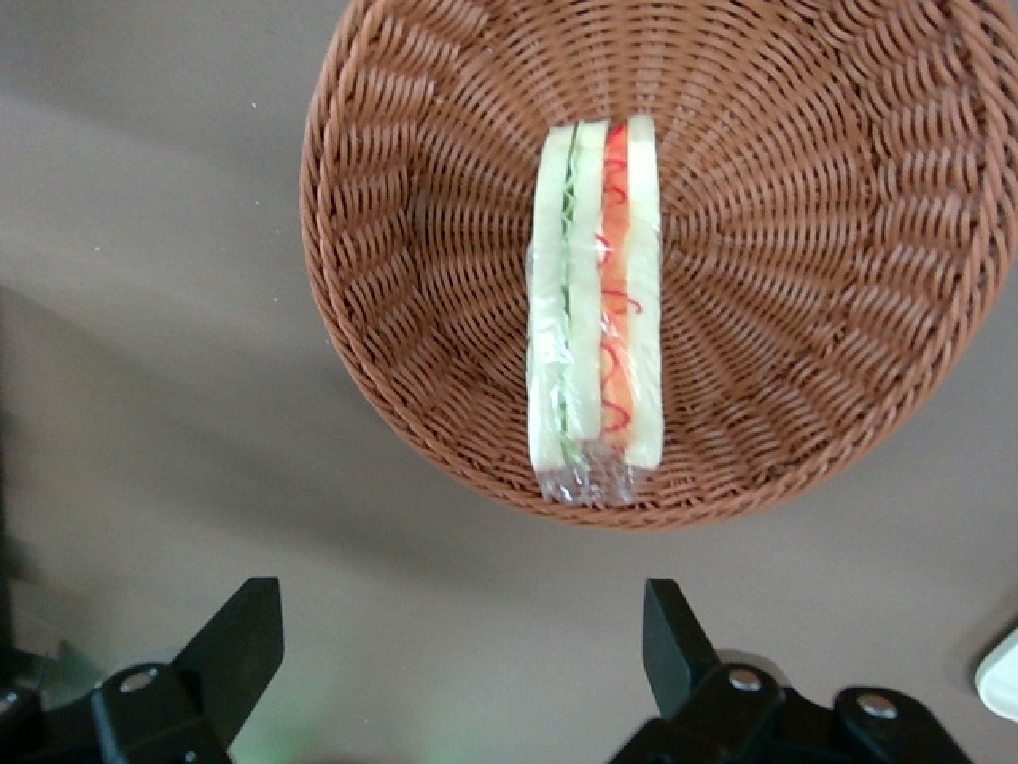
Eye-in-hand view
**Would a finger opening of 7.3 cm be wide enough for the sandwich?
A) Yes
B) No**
A

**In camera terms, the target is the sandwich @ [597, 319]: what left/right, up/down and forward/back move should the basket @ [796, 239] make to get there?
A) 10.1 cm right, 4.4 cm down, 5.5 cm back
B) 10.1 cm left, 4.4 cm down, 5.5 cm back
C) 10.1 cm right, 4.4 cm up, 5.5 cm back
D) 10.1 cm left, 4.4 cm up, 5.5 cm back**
B

